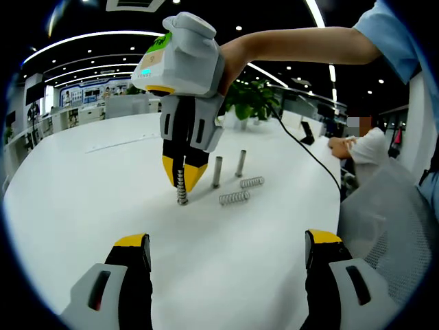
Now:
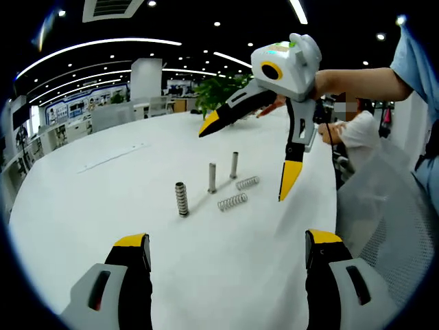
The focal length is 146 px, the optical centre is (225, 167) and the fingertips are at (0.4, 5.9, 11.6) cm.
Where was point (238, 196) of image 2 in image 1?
[240, 193]
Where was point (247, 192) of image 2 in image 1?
[251, 191]
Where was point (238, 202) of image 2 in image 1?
[240, 199]
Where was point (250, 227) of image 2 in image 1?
[250, 225]
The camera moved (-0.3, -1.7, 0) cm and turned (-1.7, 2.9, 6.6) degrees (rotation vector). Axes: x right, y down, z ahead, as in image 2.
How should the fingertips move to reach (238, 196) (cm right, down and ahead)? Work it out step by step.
Match in image 1: (240, 193)
Lens distortion: small
Without the rotation = (240, 193) rotated by (1.7, -2.9, -6.6) degrees = (235, 187)
Disparity in y = 187 - 196 = -9 px, too small to triangulate
Depth by eye ≈ 25.7 cm
Right of the camera ≈ 2.3 cm
Down from the camera ≈ 5.3 cm
From the fingertips = (right, down, depth) - fingertips = (2.3, 5.3, 25.7) - (0.4, 5.9, 11.6) = (1.9, -0.6, 14.1) cm
Between the fingers? no
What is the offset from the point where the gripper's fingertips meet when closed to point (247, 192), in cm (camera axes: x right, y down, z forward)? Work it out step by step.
Match in image 1: (251, 191)
Lens distortion: small
Without the rotation = (251, 191) rotated by (1.7, -2.9, -6.6) degrees = (246, 184)
Disparity in y = 184 - 192 = -8 px, too small to triangulate
Depth by eye ≈ 28.0 cm
Right of the camera ≈ 4.4 cm
Down from the camera ≈ 5.0 cm
From the fingertips = (right, down, depth) - fingertips = (4.4, 5.0, 28.0) - (0.4, 5.9, 11.6) = (4.0, -0.9, 16.4) cm
Between the fingers? no
